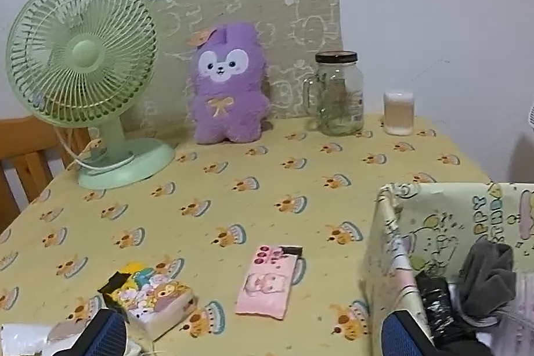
Someone told to hand over the right one of the green fan and the purple plush toy, as seen in this photo, gives the green fan. Was that wrong?
A. no
B. yes
Answer:
B. yes
Would 'it's to the right of the green fan' be a correct hint for locating the pink tissue pack in this photo?
A. yes
B. no
Answer:
A. yes
Would the purple plush toy take up less room on the table than the pink tissue pack?
A. no
B. yes
Answer:
A. no
In a smallest-to-largest lineup, would putting the purple plush toy before the pink tissue pack be a mistake?
A. yes
B. no
Answer:
A. yes
In a nearest-first ordering of the purple plush toy and the pink tissue pack by distance from the camera, would placing the pink tissue pack first be wrong or correct?
A. correct
B. wrong
Answer:
A. correct
